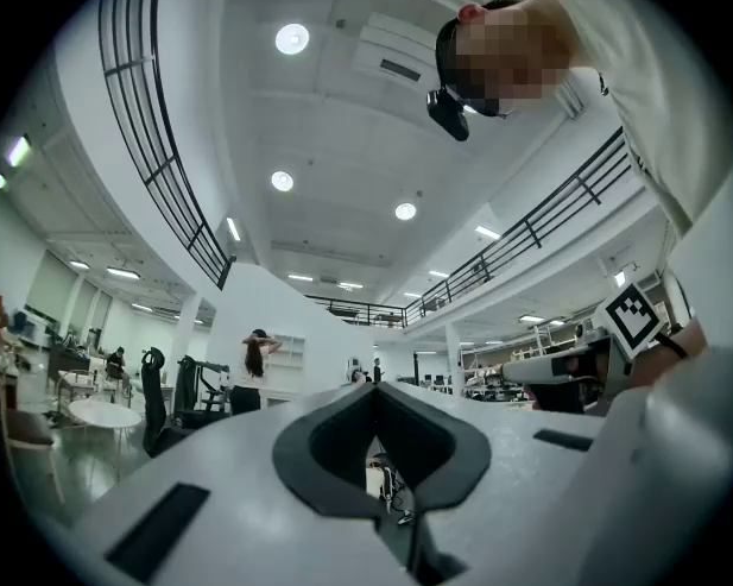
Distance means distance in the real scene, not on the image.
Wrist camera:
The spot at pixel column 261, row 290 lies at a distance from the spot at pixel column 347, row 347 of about 102.6in.
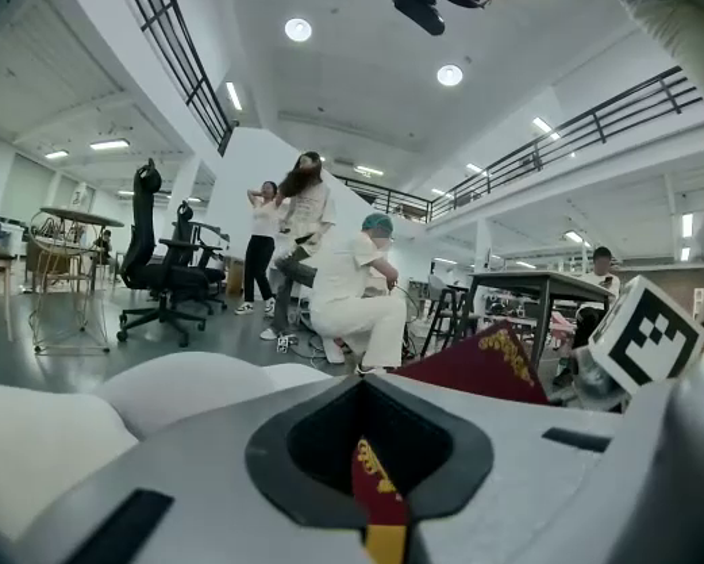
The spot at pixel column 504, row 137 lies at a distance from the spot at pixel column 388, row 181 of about 219.4in.
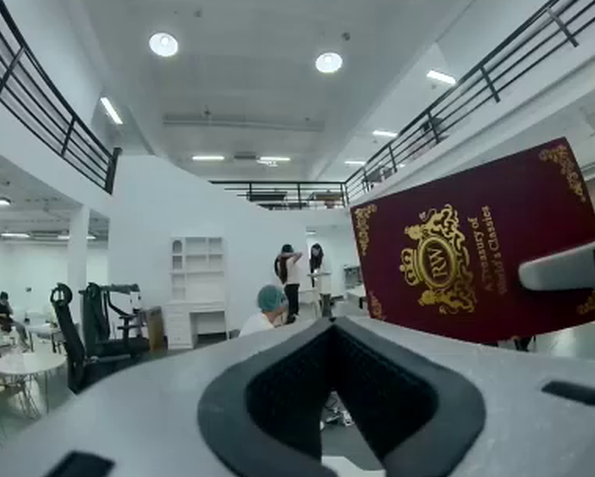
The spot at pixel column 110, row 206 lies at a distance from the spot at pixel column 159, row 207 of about 41.0in.
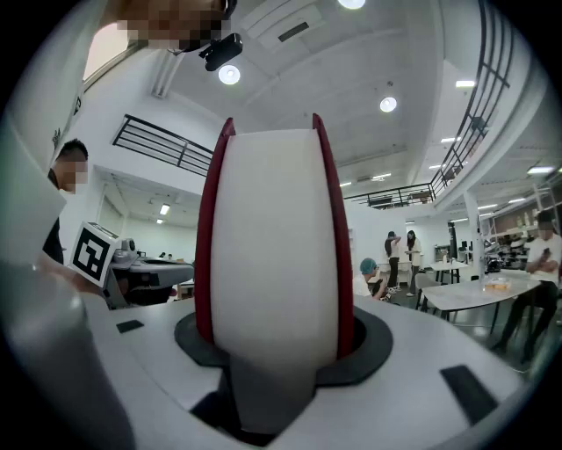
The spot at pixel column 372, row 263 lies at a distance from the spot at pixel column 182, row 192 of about 148.0in.
